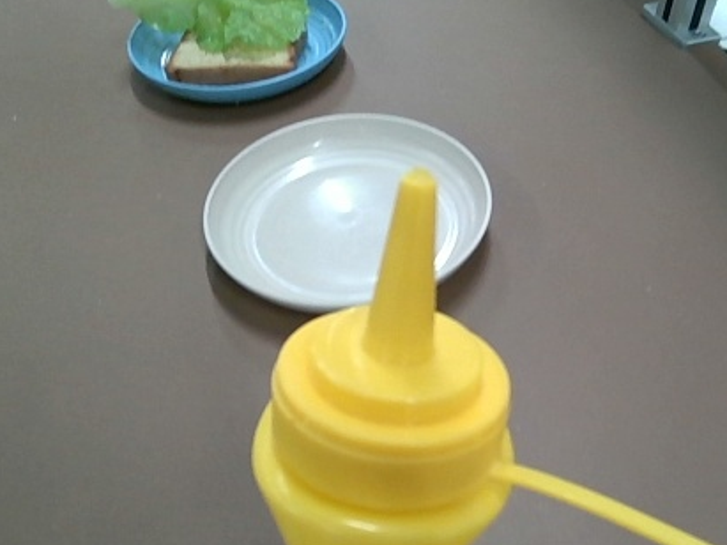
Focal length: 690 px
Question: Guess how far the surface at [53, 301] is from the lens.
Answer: About 0.475 metres

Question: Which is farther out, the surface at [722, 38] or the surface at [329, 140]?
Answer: The surface at [722, 38]

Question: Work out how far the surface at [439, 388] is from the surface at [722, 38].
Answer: About 0.682 metres

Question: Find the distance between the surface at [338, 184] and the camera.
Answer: About 0.521 metres

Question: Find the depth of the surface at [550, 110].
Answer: About 0.585 metres

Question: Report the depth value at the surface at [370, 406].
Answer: About 0.099 metres

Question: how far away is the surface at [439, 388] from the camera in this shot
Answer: About 0.101 metres

